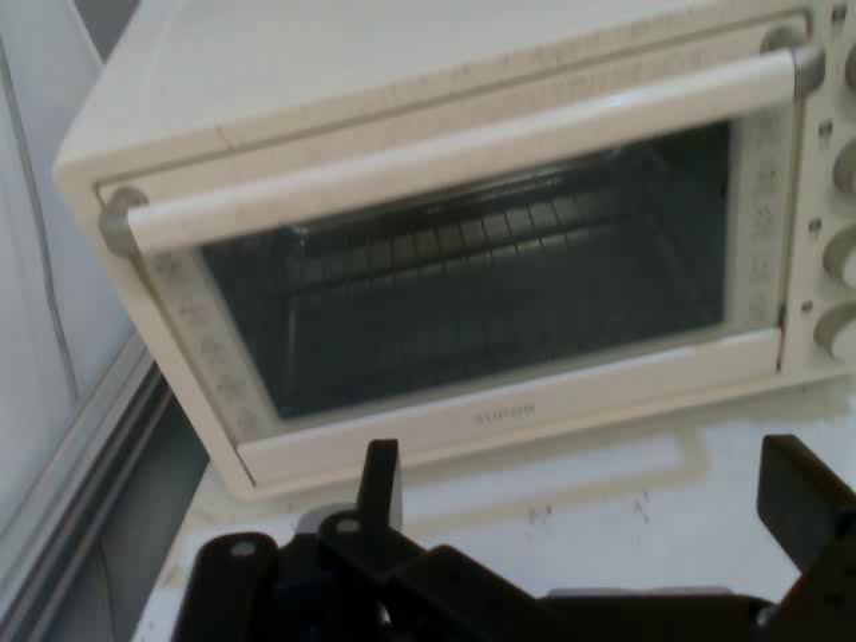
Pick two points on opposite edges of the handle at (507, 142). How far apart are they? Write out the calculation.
Actual size ≈ 37.3 cm
Endpoints: (106, 237), (824, 69)
Apparent size = √((824 - 106)² + (237 - 69)²) = 737 px
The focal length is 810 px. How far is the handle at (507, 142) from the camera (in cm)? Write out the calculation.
Depth = focal length · actual size / apparent size = 810 · 37.3 / 737 = 41.0 cm
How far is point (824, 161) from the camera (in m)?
0.461
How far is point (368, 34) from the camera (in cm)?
50.2
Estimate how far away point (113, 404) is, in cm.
81.7
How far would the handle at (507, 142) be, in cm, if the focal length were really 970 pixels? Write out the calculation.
Depth = focal length · actual size / apparent size = 970 · 37.3 / 737 = 49.1 cm
